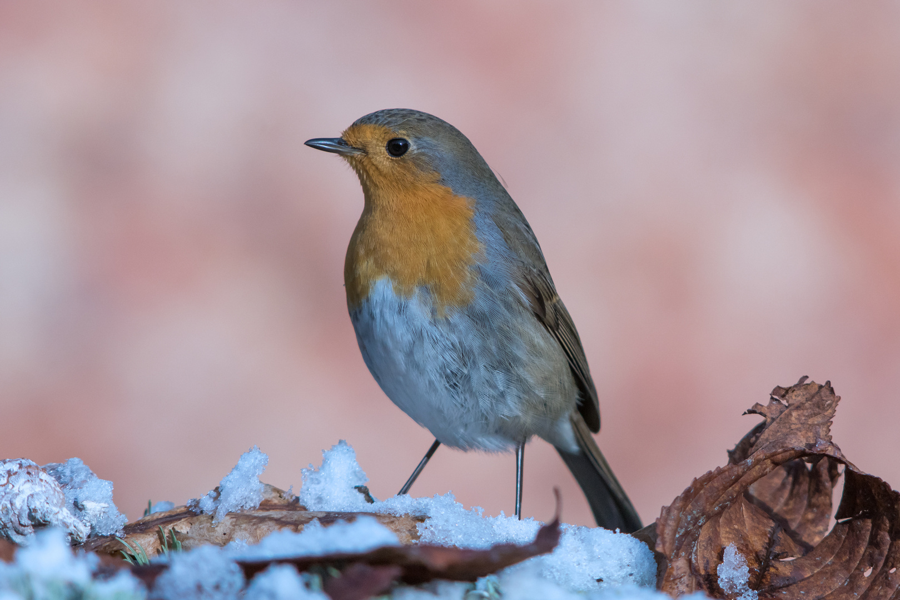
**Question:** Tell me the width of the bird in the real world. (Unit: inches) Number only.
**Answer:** 2

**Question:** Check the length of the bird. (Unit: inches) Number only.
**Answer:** 5

